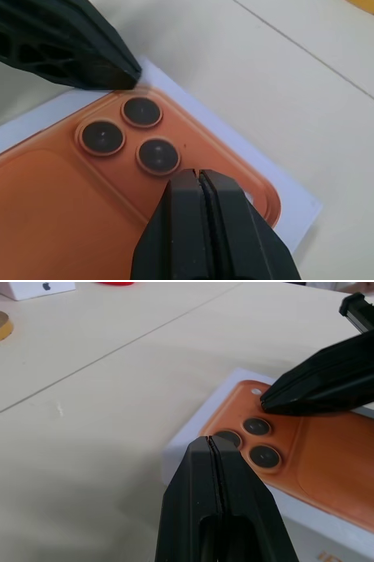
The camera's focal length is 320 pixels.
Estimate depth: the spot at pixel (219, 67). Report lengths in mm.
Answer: 189
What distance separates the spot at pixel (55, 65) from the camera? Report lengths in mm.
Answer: 117
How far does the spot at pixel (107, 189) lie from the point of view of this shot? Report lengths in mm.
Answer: 102
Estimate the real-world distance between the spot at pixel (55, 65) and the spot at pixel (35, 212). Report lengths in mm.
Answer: 56
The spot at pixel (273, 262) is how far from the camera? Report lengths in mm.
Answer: 61
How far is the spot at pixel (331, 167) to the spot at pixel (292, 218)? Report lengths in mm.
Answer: 56
